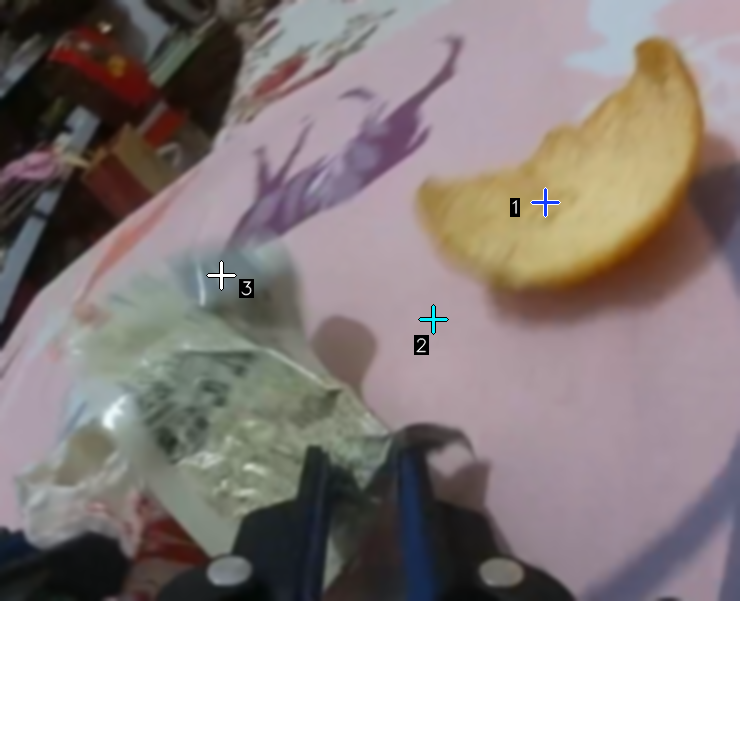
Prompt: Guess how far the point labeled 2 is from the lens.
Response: 0.176 m

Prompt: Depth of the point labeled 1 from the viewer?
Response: 0.160 m

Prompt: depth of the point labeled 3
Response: 0.168 m

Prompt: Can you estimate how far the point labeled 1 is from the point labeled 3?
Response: 0.101 m

